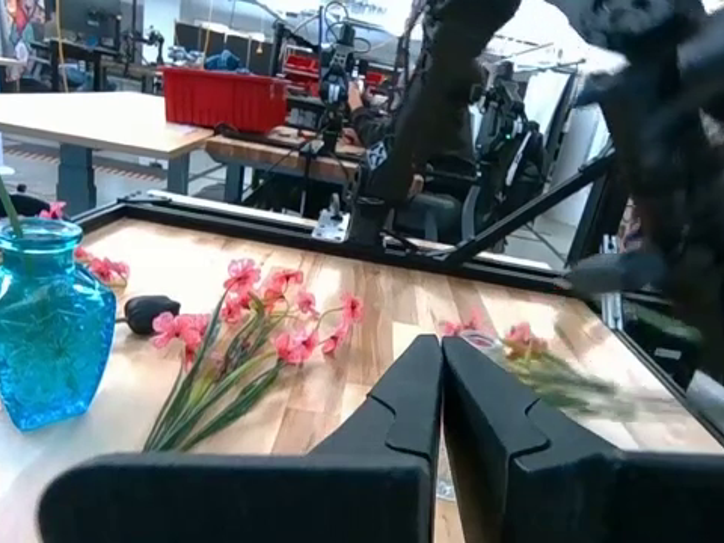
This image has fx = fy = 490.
1. Estimate depth: the point at (435, 432). (Unit: centimeters)
around 6.6cm
2. Which is at less depth: the point at (712, 441) or the point at (97, 254)?
the point at (712, 441)
3. The point at (121, 210) is it farther from camera than the point at (80, 131)?
no
4. How much farther away does the point at (392, 309) sit than the point at (68, 462) in centimeters?
around 29.8cm
5. How far is the point at (121, 210) from the point at (97, 254) in centimeters?
around 15.3cm
6. How far is the point at (68, 462) to the point at (80, 131) in centimeters?
around 138.9cm
